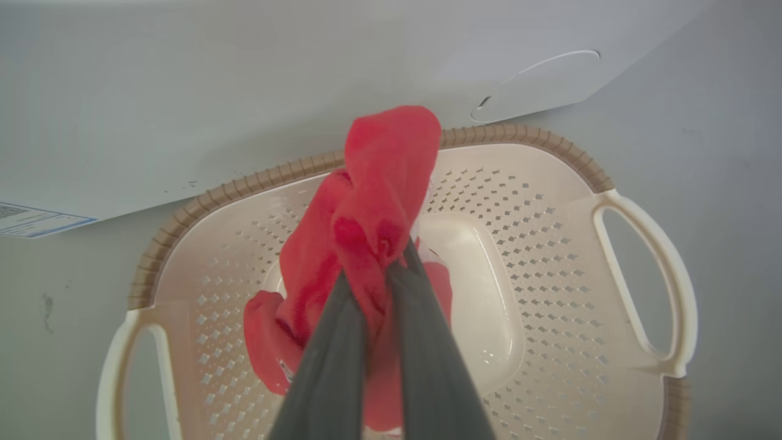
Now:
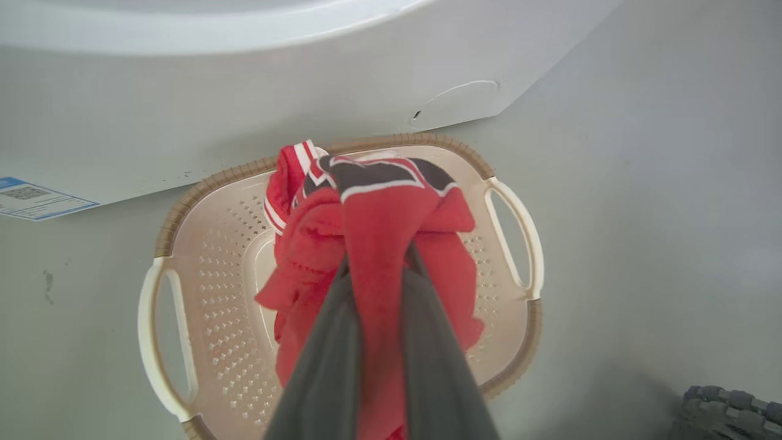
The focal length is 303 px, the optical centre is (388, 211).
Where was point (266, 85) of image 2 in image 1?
[278, 56]
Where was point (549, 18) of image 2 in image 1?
out of view
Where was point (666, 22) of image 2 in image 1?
out of view
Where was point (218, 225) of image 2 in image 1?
[221, 256]
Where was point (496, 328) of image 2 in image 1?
[607, 406]
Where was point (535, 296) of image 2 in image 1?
[679, 371]
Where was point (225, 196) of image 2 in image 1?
[228, 218]
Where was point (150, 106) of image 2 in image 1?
[115, 93]
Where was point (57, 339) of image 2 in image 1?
[56, 374]
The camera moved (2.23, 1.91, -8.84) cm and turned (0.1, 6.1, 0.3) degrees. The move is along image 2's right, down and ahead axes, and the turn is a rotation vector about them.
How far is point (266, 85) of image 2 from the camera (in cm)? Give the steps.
In image 1: (278, 56)
Lens distortion: small
With the camera's turn undone = (278, 56) rotated by (-0.1, -6.1, -0.3) degrees = (239, 50)
Parallax in y = 50 - 85 = -35 px
Pixels from centre = 50 - 211 = -161 px
Depth = (focal length * move down - pixels from centre * move ahead) / parallax = (303 * 1.91 - (-161) * (-8.84)) / (-35) = (578.73 - 1423.24) / (-35) = -844.51 / (-35) = 24.1 cm
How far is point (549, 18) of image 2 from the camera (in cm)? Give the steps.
In image 1: out of view, so can't triangulate
Depth by eye ~ 24.5 cm
